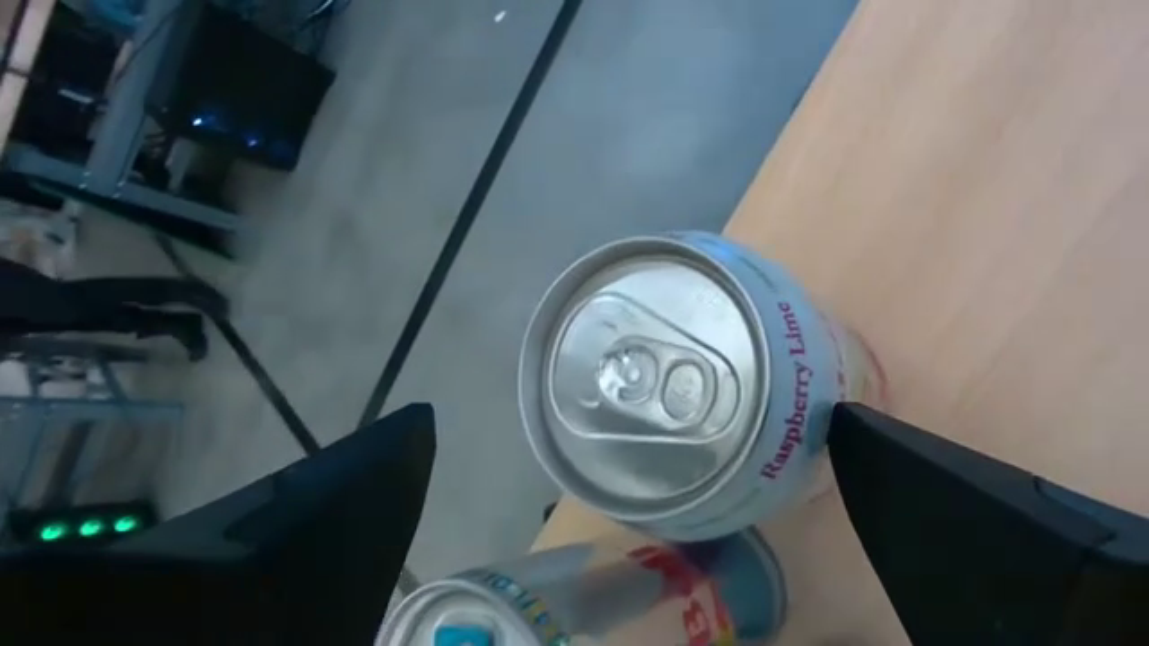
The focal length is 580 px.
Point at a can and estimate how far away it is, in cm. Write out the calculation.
Pixel: (688, 365)
Edges: (605, 512), (772, 263)
Apparent size = sqrt((772 - 605)^2 + (512 - 263)^2) = 300 px
True size ≈ 6.0 cm
Depth = focal length * true size / apparent size = 580 * 6.0 / 300 = 11.6 cm
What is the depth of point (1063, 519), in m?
0.06
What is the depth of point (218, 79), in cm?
238.1
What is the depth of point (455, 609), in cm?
13.1
